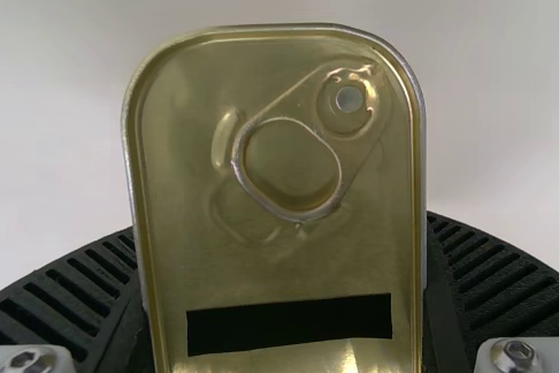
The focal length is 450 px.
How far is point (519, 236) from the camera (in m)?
0.217
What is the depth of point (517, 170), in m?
0.213
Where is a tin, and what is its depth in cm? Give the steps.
Location: (284, 264)
Opposite edges: (137, 248), (420, 248)
Span in the image = 420 - 137 = 283 px
True span ≈ 5.3 cm
Depth = focal length · true span / span in the image = 450 · 5.3 / 283 = 8.4 cm
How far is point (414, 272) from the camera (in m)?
0.088
